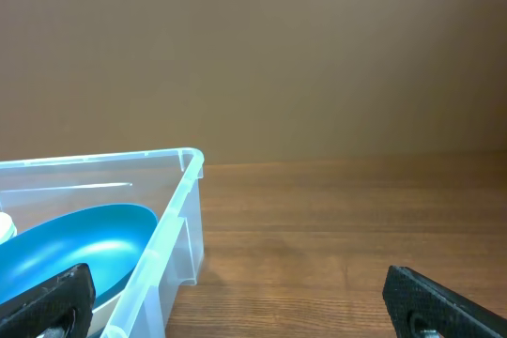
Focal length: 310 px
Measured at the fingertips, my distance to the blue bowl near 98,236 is 0.34 m.
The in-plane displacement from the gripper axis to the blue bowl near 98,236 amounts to 0.19 m left and 0.16 m down.
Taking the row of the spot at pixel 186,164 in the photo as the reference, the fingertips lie below it.
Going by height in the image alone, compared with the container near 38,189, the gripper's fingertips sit lower.
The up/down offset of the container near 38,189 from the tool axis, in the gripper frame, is 0.12 m down.
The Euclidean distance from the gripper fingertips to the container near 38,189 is 0.41 m.
